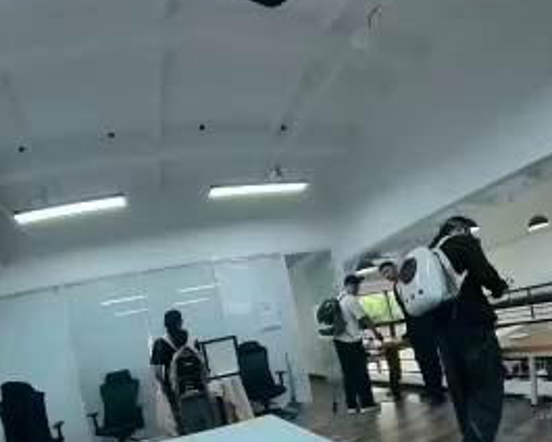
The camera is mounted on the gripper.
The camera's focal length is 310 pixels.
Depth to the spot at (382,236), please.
about 4.42 m
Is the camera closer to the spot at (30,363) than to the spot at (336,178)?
yes
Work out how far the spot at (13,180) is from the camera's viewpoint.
about 3.09 m
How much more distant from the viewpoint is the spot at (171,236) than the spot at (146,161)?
about 0.59 m
